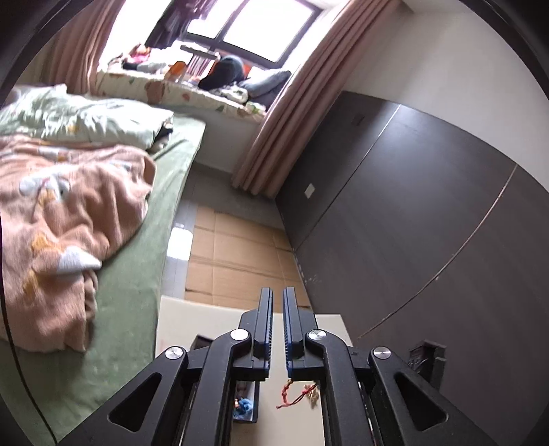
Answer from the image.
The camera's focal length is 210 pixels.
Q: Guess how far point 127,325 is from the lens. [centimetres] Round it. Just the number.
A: 25
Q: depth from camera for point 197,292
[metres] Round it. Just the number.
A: 0.85
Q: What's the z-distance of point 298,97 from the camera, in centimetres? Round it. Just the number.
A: 123
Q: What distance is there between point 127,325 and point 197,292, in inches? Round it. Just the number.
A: 24
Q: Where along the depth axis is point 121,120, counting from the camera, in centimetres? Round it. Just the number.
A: 51
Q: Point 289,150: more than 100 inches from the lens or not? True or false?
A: False.
